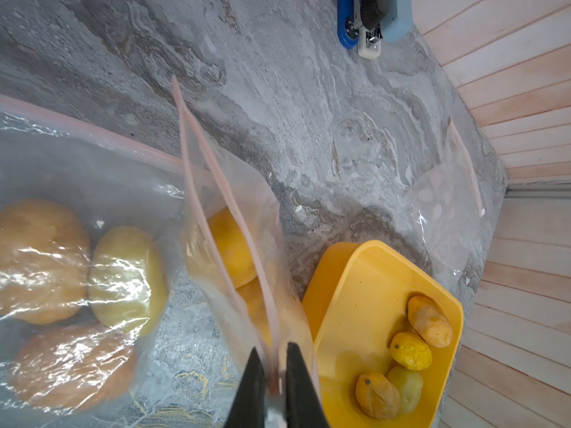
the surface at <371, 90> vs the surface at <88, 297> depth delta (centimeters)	19
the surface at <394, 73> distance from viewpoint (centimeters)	41
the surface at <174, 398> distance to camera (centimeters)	26
